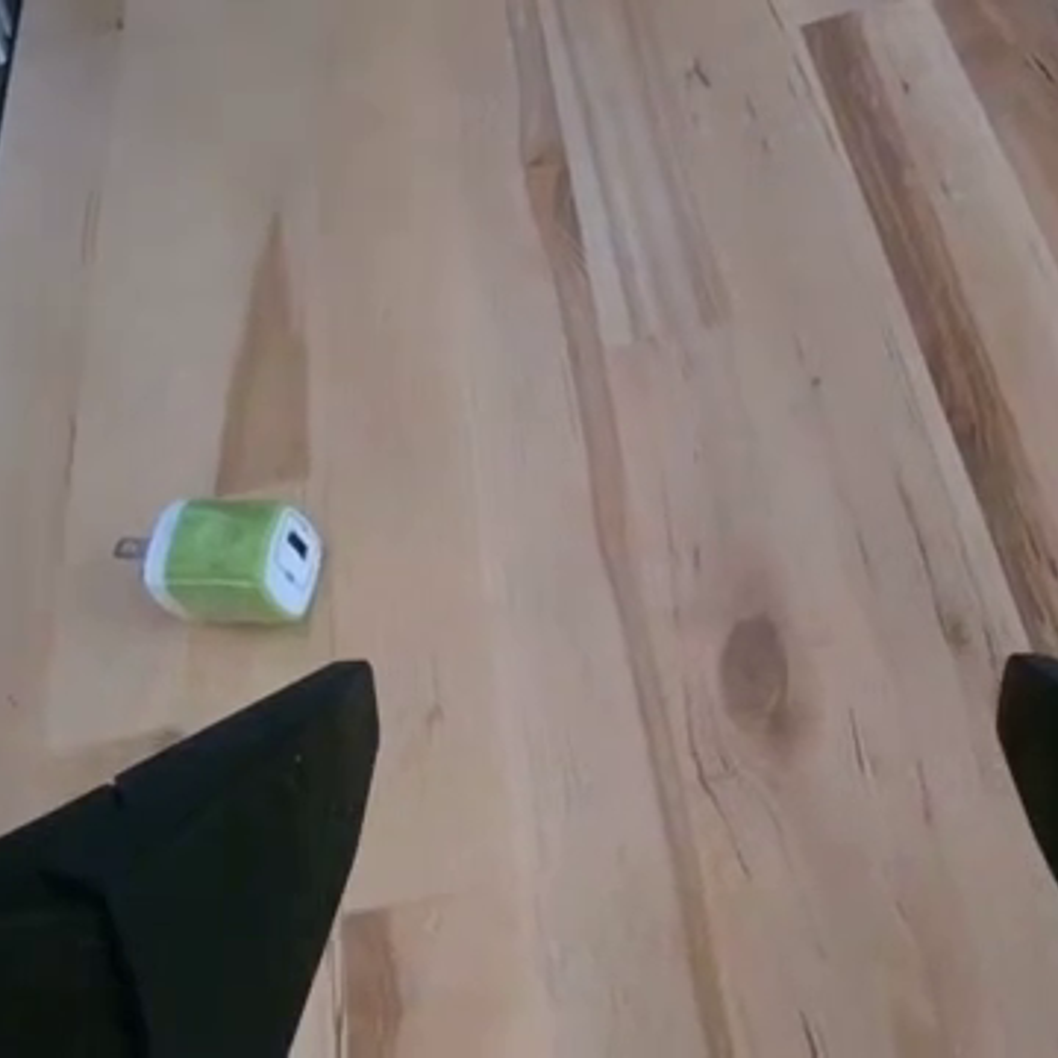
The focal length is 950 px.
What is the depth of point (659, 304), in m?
0.289
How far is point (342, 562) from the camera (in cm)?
27.2
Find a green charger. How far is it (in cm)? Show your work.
Position in the image: (233, 559)
Edges: (142, 562), (321, 562)
Size in the image = 321 - 142 = 179 px
Physical size ≈ 4.5 cm
Distance from the camera = focal length × physical size / size in the image = 950 × 4.5 / 179 = 23.9 cm
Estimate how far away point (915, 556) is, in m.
0.241
